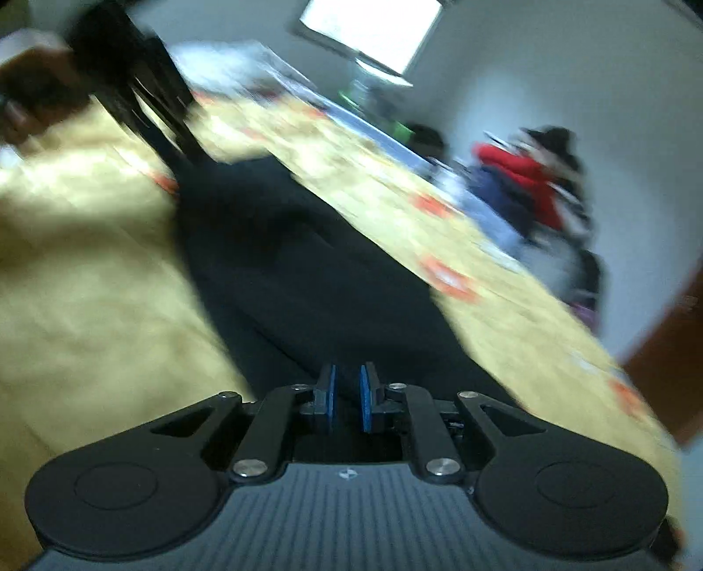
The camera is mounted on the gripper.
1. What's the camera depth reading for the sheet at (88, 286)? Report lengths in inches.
approximately 6.3 inches
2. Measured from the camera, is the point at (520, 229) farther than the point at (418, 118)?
no
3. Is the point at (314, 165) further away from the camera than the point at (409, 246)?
yes
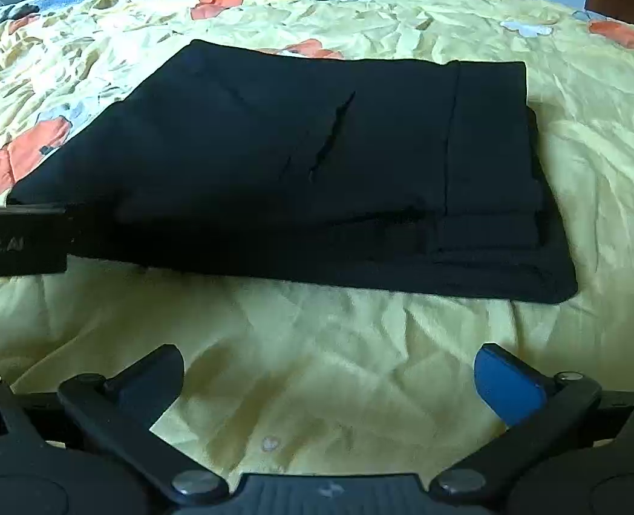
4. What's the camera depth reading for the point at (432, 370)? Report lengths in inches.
approximately 6.1 inches
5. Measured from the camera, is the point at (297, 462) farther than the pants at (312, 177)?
no
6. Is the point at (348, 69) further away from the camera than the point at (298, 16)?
no
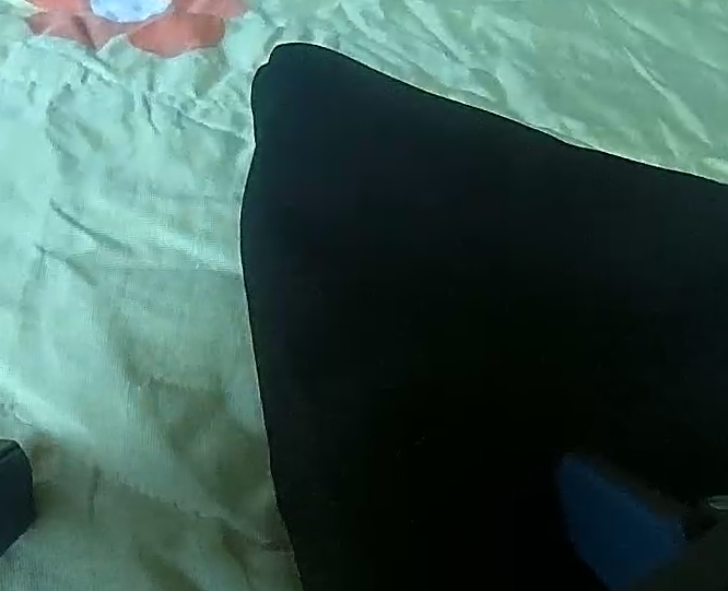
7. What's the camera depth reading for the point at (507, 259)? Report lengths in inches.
approximately 7.6 inches
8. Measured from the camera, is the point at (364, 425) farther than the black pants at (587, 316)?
no
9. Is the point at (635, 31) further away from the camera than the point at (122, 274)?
yes
